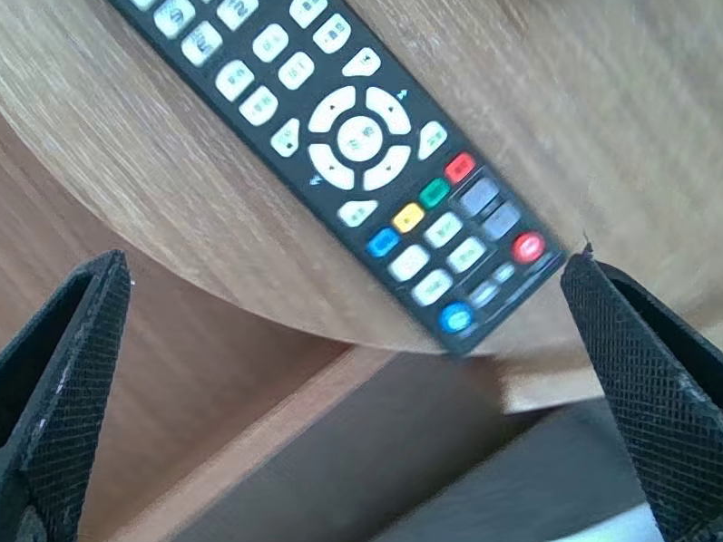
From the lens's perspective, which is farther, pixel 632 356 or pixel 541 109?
pixel 541 109

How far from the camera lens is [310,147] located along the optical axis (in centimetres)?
17.2

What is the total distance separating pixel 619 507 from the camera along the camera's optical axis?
0.491m

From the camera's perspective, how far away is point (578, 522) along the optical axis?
506mm

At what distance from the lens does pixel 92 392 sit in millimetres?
89

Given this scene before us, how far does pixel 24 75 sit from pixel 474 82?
145 millimetres

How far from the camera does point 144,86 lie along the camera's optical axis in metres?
0.183

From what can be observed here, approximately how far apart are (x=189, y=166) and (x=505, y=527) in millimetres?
501

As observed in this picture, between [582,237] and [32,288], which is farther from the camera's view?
[32,288]

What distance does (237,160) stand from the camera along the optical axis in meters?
0.189

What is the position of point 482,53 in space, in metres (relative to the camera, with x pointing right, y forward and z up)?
(0.038, 0.198, 0.071)

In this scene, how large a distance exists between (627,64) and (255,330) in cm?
19.1

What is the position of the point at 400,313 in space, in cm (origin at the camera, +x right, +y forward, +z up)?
(1.2, 19.9, -1.4)

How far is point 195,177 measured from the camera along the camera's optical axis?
18.7cm

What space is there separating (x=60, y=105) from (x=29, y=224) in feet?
0.386

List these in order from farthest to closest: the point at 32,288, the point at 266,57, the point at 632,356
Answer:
1. the point at 32,288
2. the point at 266,57
3. the point at 632,356

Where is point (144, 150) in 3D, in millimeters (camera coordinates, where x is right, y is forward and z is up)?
(-71, 185, 39)

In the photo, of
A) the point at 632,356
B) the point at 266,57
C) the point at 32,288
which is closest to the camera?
the point at 632,356

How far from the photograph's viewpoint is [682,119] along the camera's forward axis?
8.20 inches

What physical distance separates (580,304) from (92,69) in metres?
0.159

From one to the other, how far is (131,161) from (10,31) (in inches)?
2.17

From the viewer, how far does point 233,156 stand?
0.188 metres
